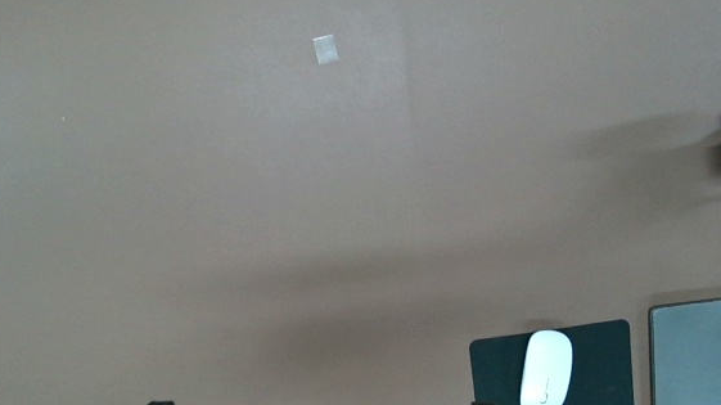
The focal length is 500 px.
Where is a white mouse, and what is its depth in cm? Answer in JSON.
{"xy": [546, 372], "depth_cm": 62.9}
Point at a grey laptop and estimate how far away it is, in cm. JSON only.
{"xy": [706, 374], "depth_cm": 63.9}
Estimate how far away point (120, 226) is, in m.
0.620
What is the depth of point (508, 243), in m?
0.618
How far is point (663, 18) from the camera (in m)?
0.570
